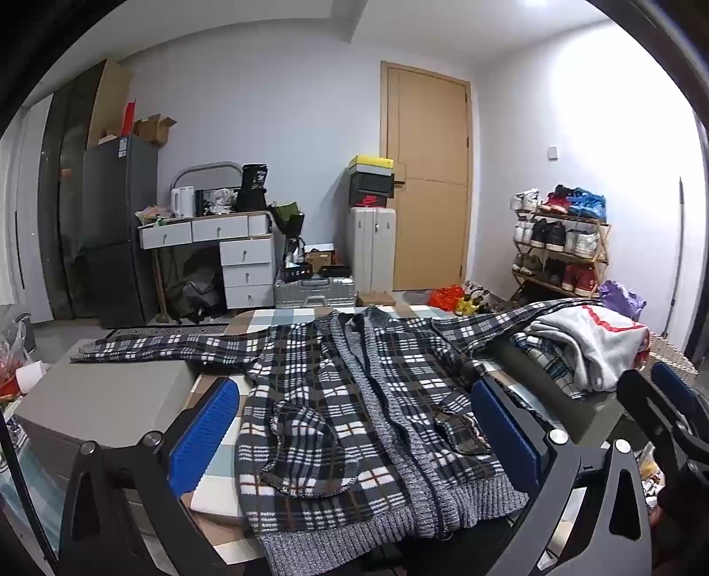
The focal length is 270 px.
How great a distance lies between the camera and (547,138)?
3.930 feet

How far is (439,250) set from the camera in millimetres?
2173

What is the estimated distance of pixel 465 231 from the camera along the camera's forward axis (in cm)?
214.8

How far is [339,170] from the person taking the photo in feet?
5.99

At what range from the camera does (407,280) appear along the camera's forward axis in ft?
7.28

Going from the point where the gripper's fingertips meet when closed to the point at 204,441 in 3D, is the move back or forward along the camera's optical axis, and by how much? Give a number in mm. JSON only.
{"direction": "back", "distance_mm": 56}

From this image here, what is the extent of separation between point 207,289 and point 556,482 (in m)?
1.91

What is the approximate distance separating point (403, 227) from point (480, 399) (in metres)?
2.08

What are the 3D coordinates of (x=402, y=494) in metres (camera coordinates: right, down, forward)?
(0.055, 0.226, 0.260)

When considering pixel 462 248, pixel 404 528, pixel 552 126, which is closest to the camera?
pixel 404 528

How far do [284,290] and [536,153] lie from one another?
6.083 ft

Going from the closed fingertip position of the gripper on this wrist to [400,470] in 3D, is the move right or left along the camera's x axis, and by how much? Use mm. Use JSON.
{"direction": "right", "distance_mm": 56}

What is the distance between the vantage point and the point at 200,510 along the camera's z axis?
21.0 cm

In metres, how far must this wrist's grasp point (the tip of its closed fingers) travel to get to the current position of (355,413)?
0.30

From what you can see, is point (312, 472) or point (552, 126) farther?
point (552, 126)

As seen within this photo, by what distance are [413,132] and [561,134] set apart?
112.7 cm

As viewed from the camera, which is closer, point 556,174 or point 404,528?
point 404,528

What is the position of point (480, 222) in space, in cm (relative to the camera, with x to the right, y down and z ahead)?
(105.0, -67.6, 206.1)

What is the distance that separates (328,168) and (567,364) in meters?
1.88

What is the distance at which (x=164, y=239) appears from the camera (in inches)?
54.98

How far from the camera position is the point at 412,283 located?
2234 mm

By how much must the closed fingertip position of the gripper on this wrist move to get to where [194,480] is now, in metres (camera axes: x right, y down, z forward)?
(-0.052, 0.023, -0.068)

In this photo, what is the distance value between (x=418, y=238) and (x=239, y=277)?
4.517ft

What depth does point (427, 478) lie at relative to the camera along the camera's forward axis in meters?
0.27

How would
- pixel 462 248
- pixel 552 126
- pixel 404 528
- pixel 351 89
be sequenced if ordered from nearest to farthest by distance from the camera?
pixel 404 528, pixel 552 126, pixel 351 89, pixel 462 248

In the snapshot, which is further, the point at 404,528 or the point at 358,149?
the point at 358,149

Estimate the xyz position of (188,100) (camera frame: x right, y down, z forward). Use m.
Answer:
(-1.295, -1.558, 1.370)
